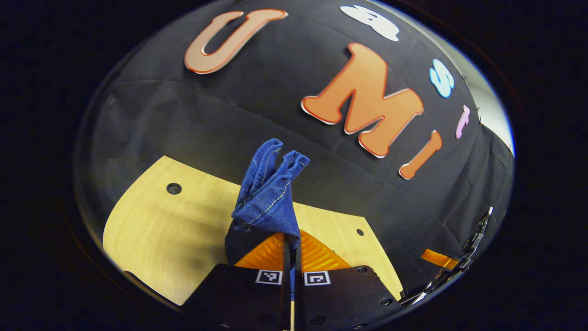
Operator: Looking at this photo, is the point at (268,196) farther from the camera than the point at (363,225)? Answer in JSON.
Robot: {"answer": false}
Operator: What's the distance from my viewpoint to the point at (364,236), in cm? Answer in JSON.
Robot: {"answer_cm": 65.7}
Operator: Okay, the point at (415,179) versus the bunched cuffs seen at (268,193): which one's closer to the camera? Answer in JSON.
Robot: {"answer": "bunched cuffs seen at (268,193)"}
